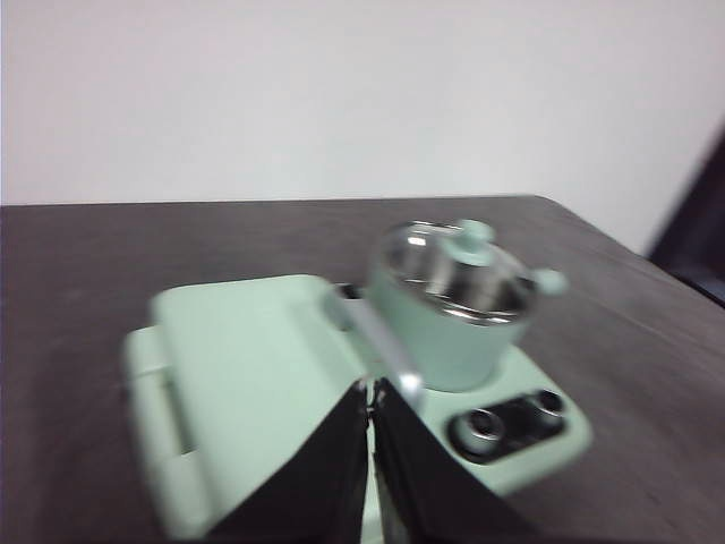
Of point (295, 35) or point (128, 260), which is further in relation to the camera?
point (295, 35)

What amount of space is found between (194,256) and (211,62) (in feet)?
0.824

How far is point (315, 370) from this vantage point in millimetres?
406

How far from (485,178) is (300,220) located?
45.2 centimetres

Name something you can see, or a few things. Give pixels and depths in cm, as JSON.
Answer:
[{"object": "steamer", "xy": [453, 312], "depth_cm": 42.2}]

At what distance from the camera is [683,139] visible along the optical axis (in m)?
1.357

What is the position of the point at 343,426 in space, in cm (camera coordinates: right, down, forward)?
(-0.5, 2.9, 9.6)

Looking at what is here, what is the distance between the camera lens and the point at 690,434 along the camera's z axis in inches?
23.45

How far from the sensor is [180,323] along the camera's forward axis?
0.412 metres

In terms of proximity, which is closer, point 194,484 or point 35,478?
point 194,484

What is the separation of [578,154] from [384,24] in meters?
0.620

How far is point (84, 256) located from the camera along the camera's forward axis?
0.590m

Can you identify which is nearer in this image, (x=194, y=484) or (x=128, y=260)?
(x=194, y=484)

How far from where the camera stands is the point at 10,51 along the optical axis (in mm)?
552

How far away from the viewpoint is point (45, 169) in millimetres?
640

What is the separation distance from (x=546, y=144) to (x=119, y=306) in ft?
2.950

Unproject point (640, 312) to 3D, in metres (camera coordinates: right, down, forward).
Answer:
(0.427, 0.063, 0.820)

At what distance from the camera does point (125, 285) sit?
0.566 metres
